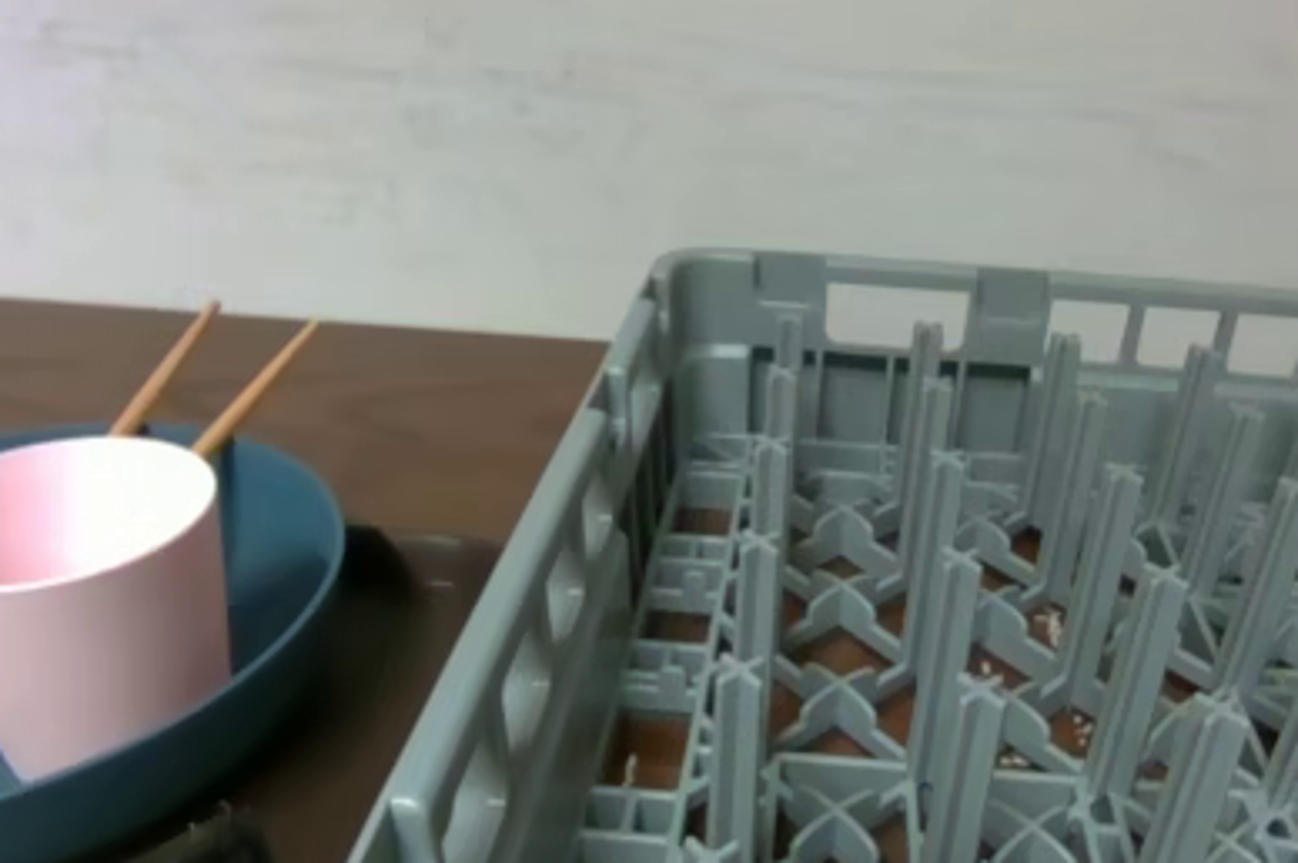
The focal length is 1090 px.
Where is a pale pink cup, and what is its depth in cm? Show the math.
Position in the image: (45, 550)
Opposite edges: (11, 449), (151, 730)
Apparent size = sqrt((151 - 11)^2 + (730 - 449)^2) = 314 px
Physical size ≈ 8.8 cm
Distance from the camera = focal length * physical size / apparent size = 1090 * 8.8 / 314 = 30.5 cm
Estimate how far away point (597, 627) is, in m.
0.316
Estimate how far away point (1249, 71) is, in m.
0.530
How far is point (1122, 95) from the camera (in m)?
0.538
